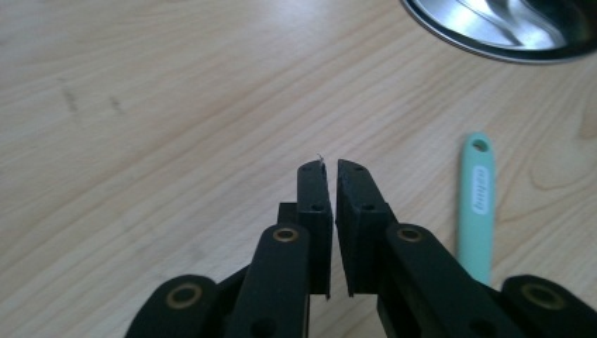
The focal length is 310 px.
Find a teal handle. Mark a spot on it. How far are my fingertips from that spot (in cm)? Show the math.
Where the fingertips would meet: at (324, 189), depth: about 11.4 cm
Teal handle: at (478, 165), depth: about 14.3 cm
Forward = object depth - fingertip depth = 14.3 - 11.4 = 2.9 cm
Right of the fingertips: about 7.5 cm
Down from the fingertips: about -0.9 cm
Total distance = sqrt(forward^2 + right^2 + down^2) = sqrt(2.9^2 + 7.5^2 + (-0.9)^2) = 8.1 cm
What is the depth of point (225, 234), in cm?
13.8
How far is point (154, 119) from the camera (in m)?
0.167
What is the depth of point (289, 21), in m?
0.199
